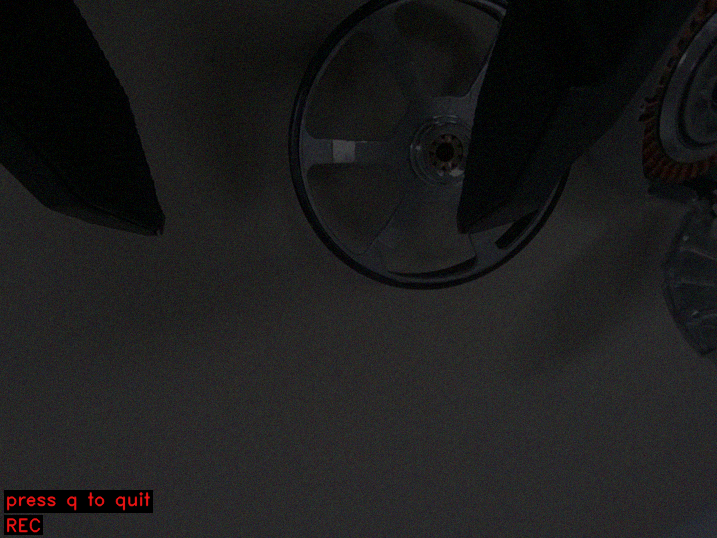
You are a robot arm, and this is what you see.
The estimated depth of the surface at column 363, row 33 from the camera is 12 centimeters.
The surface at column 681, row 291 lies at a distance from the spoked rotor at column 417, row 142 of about 12 centimeters.
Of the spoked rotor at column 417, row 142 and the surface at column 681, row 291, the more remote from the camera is the surface at column 681, row 291.
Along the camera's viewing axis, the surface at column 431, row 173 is 13 centimeters out.
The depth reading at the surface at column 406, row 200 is 13 centimeters.
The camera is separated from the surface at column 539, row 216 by 13 centimeters.
